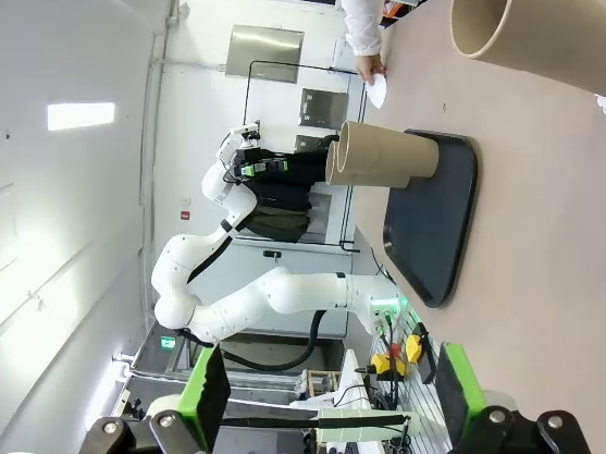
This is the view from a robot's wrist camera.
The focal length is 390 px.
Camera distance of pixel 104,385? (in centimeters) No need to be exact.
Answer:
The camera sees pixel 104,385 at a depth of 320 centimeters.
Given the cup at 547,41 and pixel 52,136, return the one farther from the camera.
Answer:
Of the cup at 547,41 and pixel 52,136, the camera is farther from pixel 52,136.
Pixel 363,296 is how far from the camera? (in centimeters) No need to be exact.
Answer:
The distance from the camera to pixel 363,296 is 109 centimeters.
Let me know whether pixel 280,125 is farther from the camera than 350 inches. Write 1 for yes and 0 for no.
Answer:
0
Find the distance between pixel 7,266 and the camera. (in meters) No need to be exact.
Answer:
In this image, the depth of pixel 7,266 is roughly 1.80 meters.
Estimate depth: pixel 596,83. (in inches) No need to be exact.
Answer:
Relative to the camera, pixel 596,83 sits at a depth of 8 inches.
